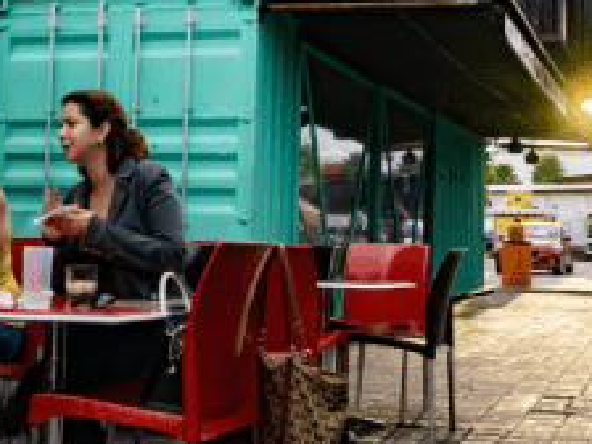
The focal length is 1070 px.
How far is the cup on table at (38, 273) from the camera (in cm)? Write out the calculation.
Endpoints: (40, 246), (35, 308)
Physical size ≈ 19.6 cm
Apparent size = sqrt((40 - 35)^2 + (308 - 246)^2) = 62 px
Distance = focal length * physical size / apparent size = 1070 * 19.6 / 62 = 338.3 cm
